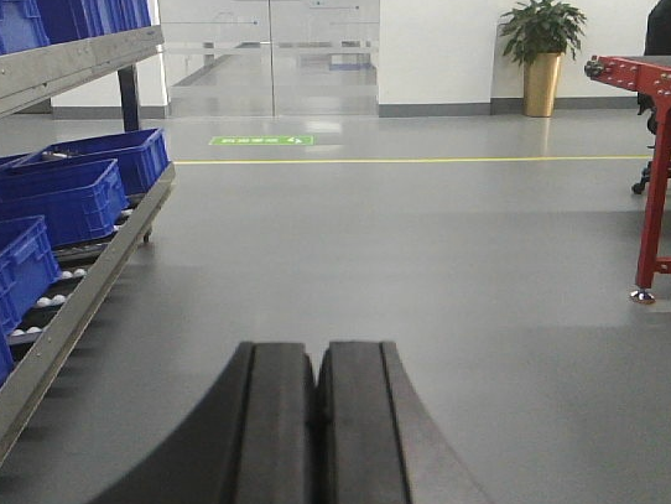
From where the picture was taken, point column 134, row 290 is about 219.7 centimetres away.
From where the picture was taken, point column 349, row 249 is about 253.8 centimetres away.
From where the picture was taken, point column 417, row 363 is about 179.3 centimetres away.
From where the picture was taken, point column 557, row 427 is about 155.7 centimetres away.
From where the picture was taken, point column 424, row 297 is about 215.7 centimetres away.
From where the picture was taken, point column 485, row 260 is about 245.0 centimetres away.
